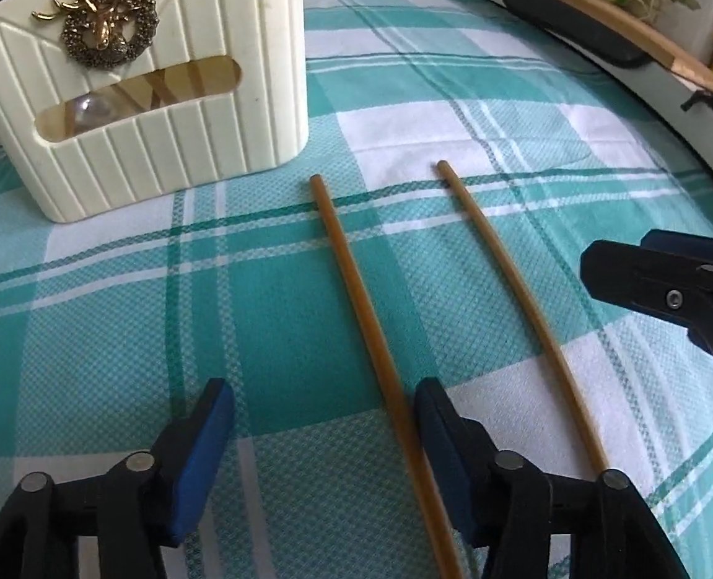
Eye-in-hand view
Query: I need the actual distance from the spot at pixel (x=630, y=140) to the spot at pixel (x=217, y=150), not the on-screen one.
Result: 12.4 inches
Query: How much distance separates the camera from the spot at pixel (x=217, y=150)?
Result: 6.4 inches
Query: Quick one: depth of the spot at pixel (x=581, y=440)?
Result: 4.6 inches
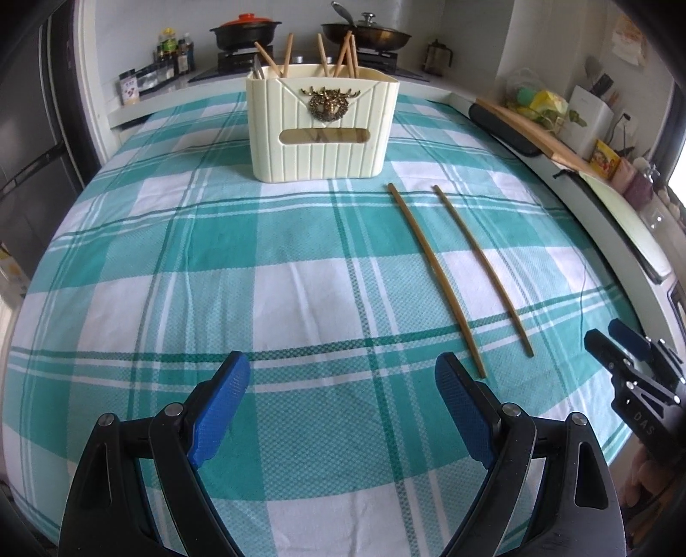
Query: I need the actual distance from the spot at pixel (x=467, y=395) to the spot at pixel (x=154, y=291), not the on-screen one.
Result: 9.1 inches
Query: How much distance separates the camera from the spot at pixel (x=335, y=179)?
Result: 11.8 inches
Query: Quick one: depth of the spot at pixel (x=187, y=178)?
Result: 11.3 inches
